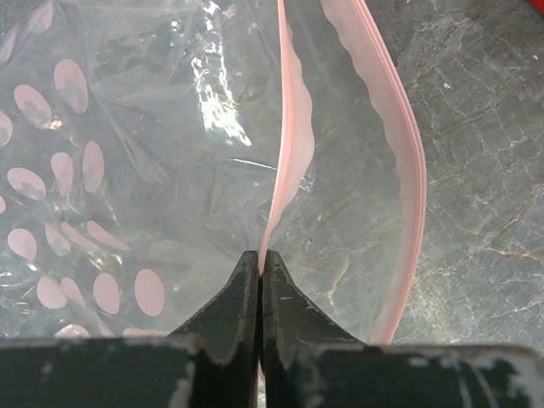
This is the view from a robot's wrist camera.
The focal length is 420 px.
**Question:** Say the depth of point (314, 289).
**Answer:** 33.1 cm

**Question:** What's the spatial distance between point (448, 104) and point (523, 227)?
**Answer:** 11.3 cm

**Question:** From where this photo was taken, how far away is point (448, 104)?
**Answer:** 33.3 cm

**Question:** Distance of point (90, 298) from the lens?
**Answer:** 36.2 cm

